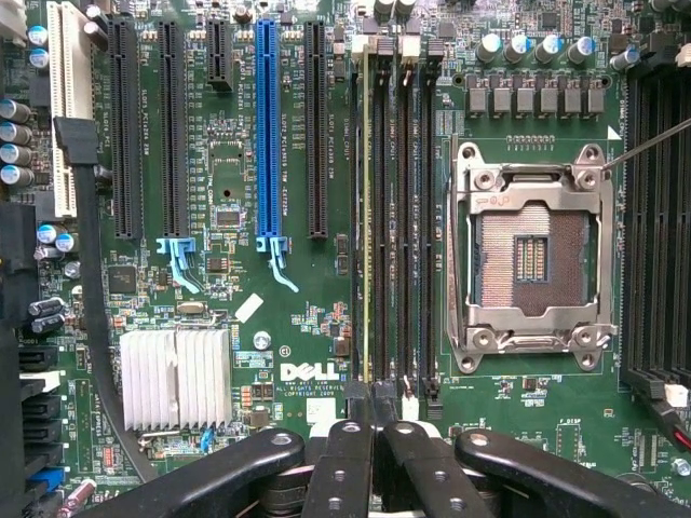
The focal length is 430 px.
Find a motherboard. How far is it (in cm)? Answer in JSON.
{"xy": [351, 189], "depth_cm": 18.8}
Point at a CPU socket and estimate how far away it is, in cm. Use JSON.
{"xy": [531, 245], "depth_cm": 19.0}
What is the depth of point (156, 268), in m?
0.19
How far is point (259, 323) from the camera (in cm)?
19.2
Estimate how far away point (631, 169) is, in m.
0.19
